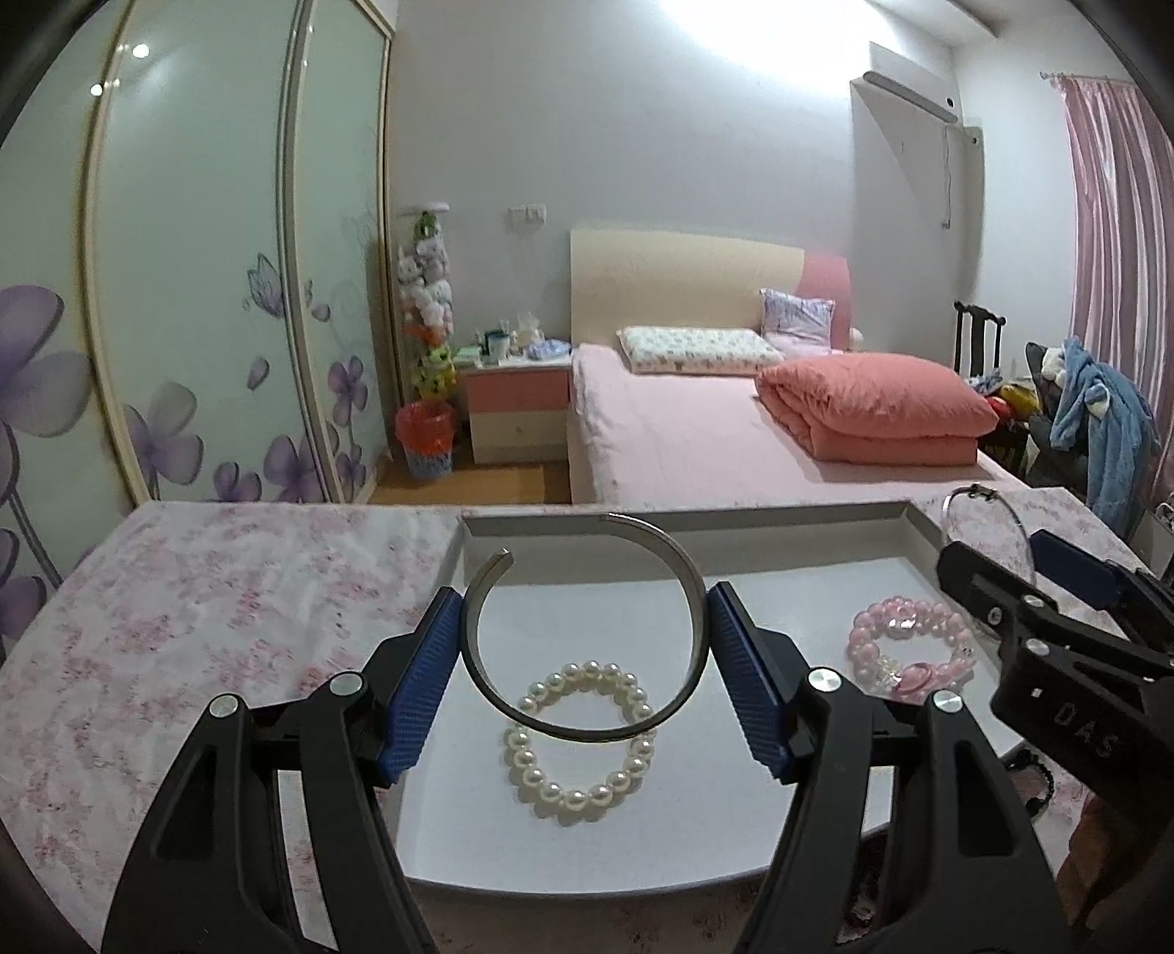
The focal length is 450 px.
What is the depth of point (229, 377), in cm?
88.2
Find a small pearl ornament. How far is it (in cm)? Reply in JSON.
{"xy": [577, 677], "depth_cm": 19.7}
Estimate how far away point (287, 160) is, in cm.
90.2
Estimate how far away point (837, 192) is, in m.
1.80
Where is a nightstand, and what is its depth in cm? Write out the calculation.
Location: (519, 402)
Edge pixels: (515, 358), (521, 462)
Size in pixels = sqrt((521 - 515)^2 + (462 - 358)^2) = 104 px
Actual size ≈ 46.0 cm
Depth = focal length * actual size / size in pixels = 450 * 46.0 / 104 = 199.0 cm
